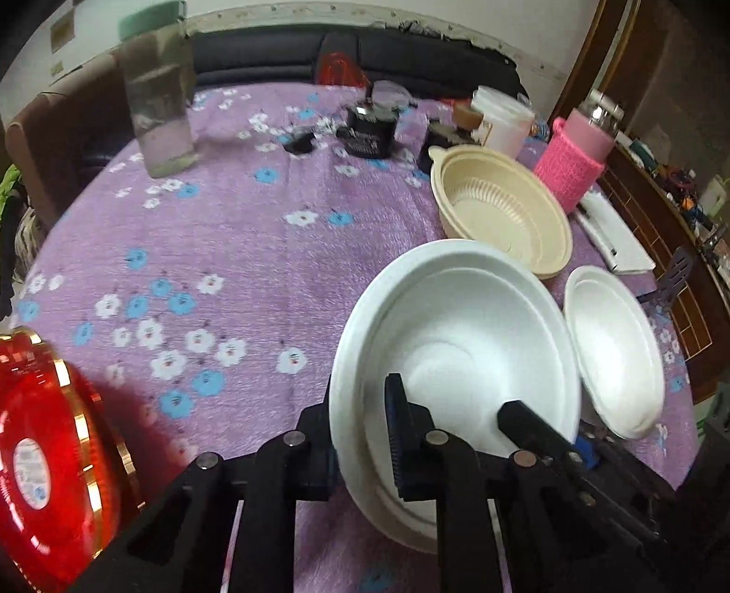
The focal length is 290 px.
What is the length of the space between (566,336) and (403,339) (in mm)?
91

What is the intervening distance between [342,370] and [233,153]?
0.314 metres

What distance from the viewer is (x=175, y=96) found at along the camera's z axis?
19.1 centimetres

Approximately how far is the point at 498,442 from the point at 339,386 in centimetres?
10.2

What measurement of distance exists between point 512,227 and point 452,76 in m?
1.242

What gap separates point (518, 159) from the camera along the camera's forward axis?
400 millimetres

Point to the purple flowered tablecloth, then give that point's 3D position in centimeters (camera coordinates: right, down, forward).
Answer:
[235, 254], at (-10.0, -3.3, 20.6)

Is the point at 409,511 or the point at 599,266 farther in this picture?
the point at 599,266

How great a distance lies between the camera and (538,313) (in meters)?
0.133

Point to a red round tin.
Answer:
[44,465]

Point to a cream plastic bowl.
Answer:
(502,212)

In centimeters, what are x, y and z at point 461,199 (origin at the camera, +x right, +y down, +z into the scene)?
(9.7, -9.9, 26.9)

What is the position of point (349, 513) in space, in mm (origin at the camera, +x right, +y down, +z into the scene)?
(-8, 118, 124)

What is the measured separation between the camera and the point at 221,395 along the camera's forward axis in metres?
0.150

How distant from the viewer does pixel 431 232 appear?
0.248 metres

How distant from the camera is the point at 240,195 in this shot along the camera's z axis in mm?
245

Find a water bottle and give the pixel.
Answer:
[161,96]

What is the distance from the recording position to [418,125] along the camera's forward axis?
38.1 centimetres

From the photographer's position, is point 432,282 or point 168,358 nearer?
point 432,282

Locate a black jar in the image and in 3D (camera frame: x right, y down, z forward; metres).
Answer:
[368,128], at (0.004, -0.184, 0.277)

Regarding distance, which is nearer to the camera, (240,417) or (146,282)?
(240,417)

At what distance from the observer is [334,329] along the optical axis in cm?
18.5
